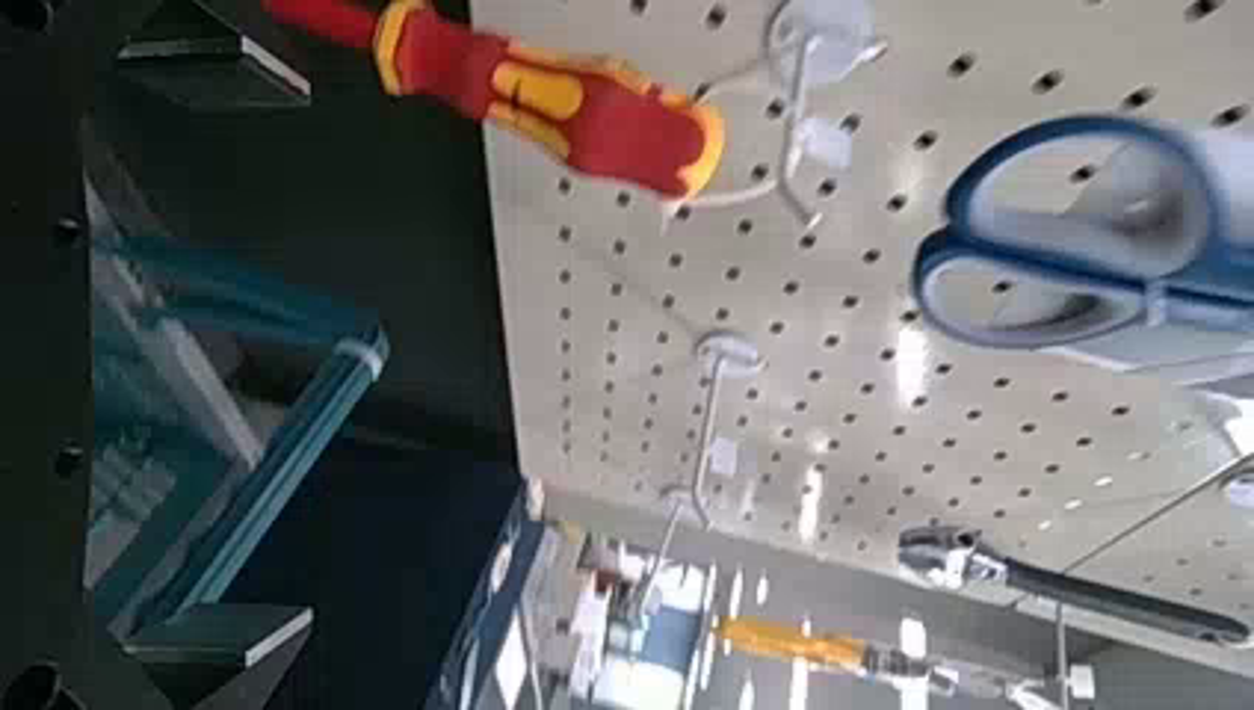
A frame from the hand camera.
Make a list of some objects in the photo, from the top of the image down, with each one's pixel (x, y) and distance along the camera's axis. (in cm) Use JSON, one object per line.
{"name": "white pegboard hook", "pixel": [808, 42], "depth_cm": 21.7}
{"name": "red and yellow screwdriver", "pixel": [601, 116], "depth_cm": 17.2}
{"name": "white pegboard hook", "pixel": [723, 356], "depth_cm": 35.4}
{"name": "white pegboard", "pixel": [865, 424], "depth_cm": 37.3}

